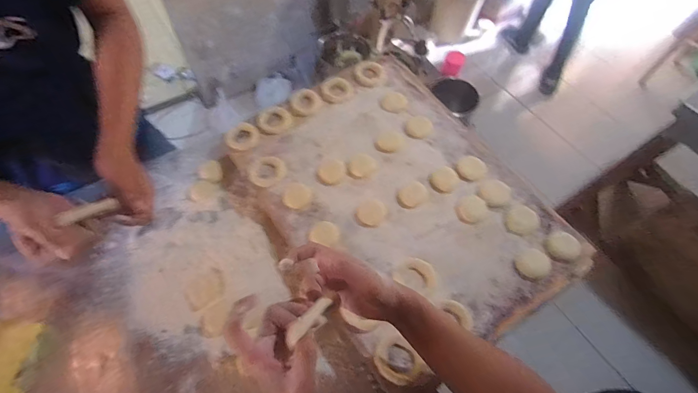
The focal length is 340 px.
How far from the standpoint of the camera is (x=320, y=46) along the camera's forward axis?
6.000 ft

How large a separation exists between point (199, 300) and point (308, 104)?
17.32 inches

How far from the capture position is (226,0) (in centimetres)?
162.4

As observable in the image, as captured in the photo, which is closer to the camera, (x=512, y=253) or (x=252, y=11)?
(x=512, y=253)

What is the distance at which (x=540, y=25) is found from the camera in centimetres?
241.2

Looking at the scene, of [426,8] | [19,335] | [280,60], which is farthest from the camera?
[426,8]

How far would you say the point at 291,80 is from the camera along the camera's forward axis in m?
2.08

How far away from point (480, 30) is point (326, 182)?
242.0cm

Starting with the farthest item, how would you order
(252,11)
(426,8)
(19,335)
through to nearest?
1. (426,8)
2. (252,11)
3. (19,335)

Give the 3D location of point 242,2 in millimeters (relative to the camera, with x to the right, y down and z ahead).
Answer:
(-523, -949, 1673)

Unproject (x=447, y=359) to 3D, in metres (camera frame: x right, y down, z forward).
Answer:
(0.118, 0.195, 0.408)

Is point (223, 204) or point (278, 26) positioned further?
point (278, 26)

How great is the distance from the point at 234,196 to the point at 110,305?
0.28m

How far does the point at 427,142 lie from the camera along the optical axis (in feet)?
2.28

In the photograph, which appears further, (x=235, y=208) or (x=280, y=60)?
(x=280, y=60)

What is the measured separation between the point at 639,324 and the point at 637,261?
0.30 metres

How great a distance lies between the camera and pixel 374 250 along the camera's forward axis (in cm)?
58.2

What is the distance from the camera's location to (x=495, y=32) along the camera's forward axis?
253.7 cm

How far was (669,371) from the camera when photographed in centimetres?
151.8

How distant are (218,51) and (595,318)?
7.351ft

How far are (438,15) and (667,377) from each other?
7.626 feet

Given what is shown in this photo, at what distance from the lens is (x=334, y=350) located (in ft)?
1.77

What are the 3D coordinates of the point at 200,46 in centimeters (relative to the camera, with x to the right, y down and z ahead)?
(-74.2, -74.4, 169.3)
